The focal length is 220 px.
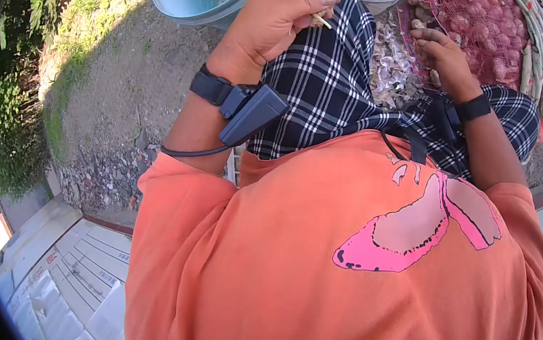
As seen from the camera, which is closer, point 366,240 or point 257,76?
point 366,240

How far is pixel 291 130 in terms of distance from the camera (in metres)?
0.269

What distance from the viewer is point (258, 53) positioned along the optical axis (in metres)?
0.188

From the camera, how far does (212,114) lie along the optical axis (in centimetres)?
21.2

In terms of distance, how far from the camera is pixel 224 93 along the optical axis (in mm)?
198

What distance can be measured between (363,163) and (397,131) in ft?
0.536

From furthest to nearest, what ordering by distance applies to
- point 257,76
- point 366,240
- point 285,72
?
point 285,72, point 257,76, point 366,240

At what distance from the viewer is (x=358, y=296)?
11.0 centimetres

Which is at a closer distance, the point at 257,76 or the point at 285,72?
the point at 257,76

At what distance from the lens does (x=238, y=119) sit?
0.198m

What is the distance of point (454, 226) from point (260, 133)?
0.262 meters

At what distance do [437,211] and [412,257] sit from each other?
54mm

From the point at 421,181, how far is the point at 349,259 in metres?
0.110

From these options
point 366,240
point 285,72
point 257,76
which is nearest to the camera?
point 366,240

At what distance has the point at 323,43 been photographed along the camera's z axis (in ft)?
0.735

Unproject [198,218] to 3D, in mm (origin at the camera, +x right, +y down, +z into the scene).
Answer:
(-65, 43, 183)

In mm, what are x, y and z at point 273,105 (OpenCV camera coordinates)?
(1, -59, 194)

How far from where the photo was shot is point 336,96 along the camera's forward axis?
0.846 feet

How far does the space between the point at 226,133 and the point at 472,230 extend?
242 mm

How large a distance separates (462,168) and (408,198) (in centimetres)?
20.3

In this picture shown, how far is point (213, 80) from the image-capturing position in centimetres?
19.2

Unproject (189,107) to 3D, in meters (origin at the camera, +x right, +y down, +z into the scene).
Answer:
(-0.089, -0.065, 0.217)
